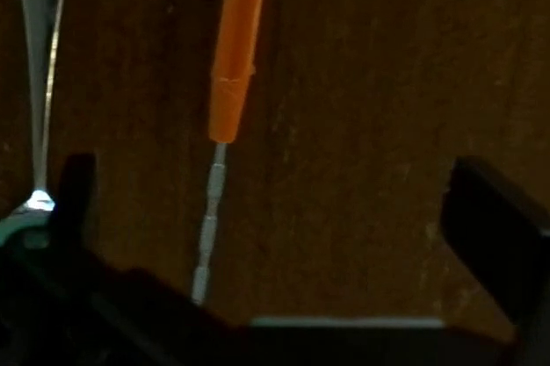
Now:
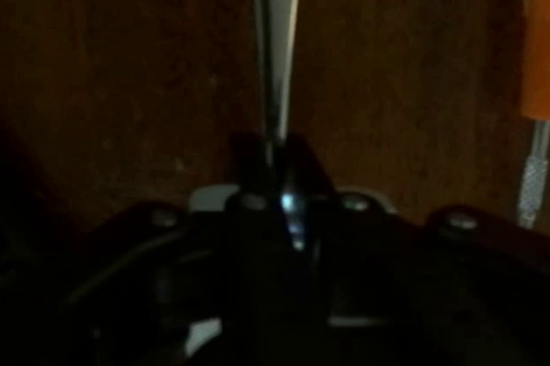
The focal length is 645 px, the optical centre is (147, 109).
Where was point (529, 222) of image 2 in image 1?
[214, 204]
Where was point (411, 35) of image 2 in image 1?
[151, 83]
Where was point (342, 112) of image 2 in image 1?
[108, 125]
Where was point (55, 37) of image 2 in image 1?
out of view
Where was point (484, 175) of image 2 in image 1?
[194, 174]
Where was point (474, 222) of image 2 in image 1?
on the gripper
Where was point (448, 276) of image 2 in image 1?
on the gripper
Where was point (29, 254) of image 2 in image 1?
out of view
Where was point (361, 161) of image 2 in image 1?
[119, 157]
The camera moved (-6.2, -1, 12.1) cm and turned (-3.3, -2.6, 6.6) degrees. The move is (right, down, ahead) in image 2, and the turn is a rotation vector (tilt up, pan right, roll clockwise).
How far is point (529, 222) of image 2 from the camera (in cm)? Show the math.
In image 1: (214, 204)
Lens distortion: small
With the camera's turn undone = (214, 204) rotated by (3.3, 2.6, -6.6) degrees = (252, 157)
Disparity in x = 252 - 529 = -277 px
Pixels from centre = 252 - 147 = 105 px
Depth = (focal length * move right - pixels from centre * move ahead) / disparity = (645 * (-6.2) - 105 * 12.1) / (-277) = (-3999 - 1270.5) / (-277) = -5269.5 / (-277) = 19.0 cm
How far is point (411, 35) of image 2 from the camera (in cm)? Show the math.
In image 1: (151, 83)
Lens distortion: small
With the camera's turn undone = (151, 83) rotated by (3.3, 2.6, -6.6) degrees = (175, 44)
Disparity in x = 175 - 411 = -236 px
Pixels from centre = 175 - 147 = 28 px
Depth = (focal length * move right - pixels from centre * move ahead) / disparity = (645 * (-6.2) - 28 * 12.1) / (-236) = (-3999 - 338.8) / (-236) = -4337.8 / (-236) = 18.4 cm
